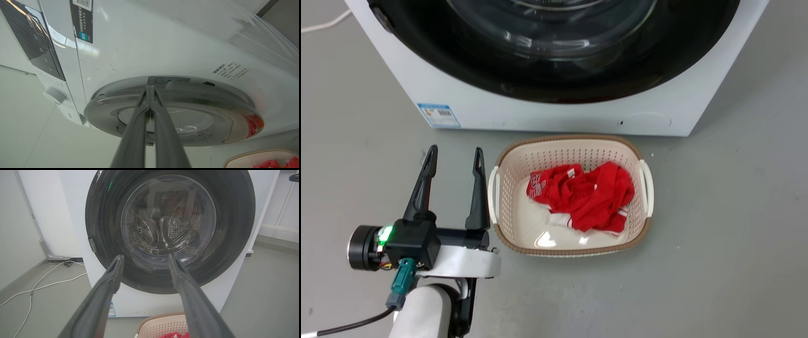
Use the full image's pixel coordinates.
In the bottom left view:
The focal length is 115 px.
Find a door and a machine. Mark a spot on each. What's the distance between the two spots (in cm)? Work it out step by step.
Door: pixel (224, 216), depth ≈ 33.6 cm
Machine: pixel (75, 216), depth ≈ 35.0 cm
Gap across the image ≈ 45.5 cm
Depth gap = 35.0 - 33.6 = 1.4 cm
Total distance = √(gap across the image² + depth gap²) = √(45.5² + 1.4²) = 45.5 cm
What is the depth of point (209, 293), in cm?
50.8
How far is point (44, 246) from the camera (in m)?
1.009
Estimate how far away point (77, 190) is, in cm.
31.8
